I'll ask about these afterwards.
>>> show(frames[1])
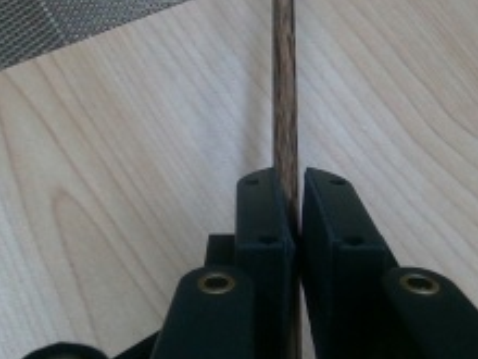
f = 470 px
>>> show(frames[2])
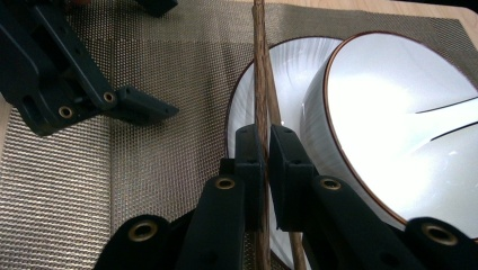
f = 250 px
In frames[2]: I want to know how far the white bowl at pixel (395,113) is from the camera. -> 15.1 cm
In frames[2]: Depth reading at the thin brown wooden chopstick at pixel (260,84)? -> 12.6 cm
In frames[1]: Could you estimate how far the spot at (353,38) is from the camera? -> 17.5 cm
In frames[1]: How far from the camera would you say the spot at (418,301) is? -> 6.8 cm
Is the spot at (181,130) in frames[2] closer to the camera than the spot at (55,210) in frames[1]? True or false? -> false
